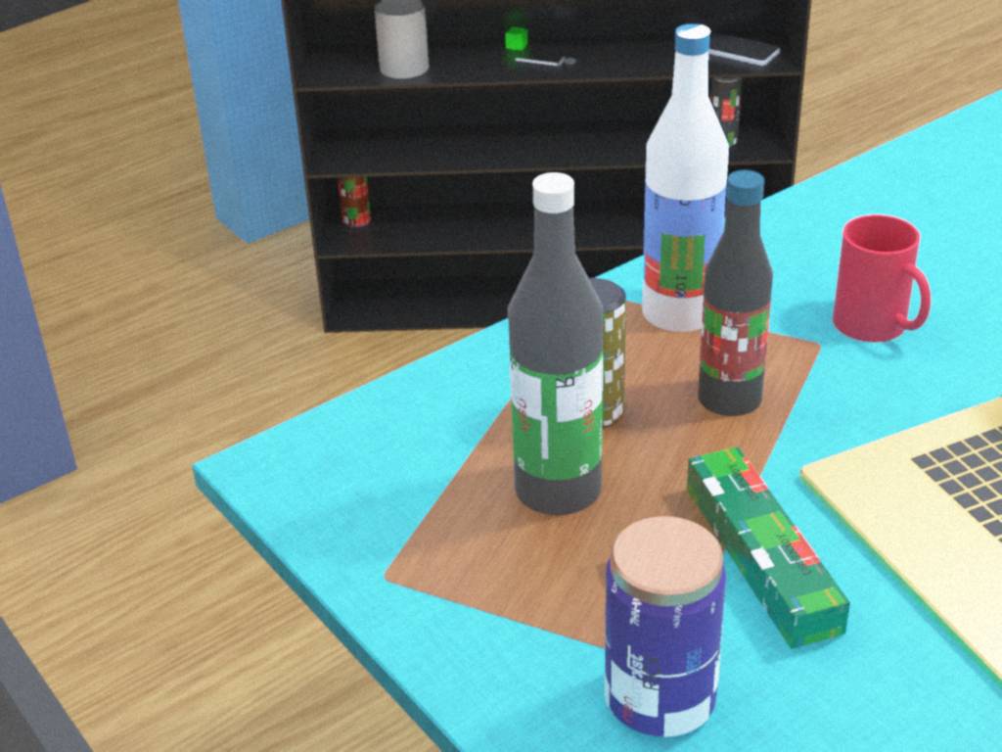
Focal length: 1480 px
<question>How far is the box at (x=767, y=548) from the jar at (x=663, y=626)?</question>
<answer>204 millimetres.</answer>
<question>Quick one: depth of the bottle at (x=683, y=192)?</question>
<answer>1376 millimetres.</answer>
<question>Measure the straight-line distance from the spot at (x=784, y=574) to the spot at (x=502, y=298).</question>
<answer>1782 millimetres.</answer>
<question>please estimate depth for the spot at (x=784, y=574)</question>
<answer>1144 millimetres.</answer>
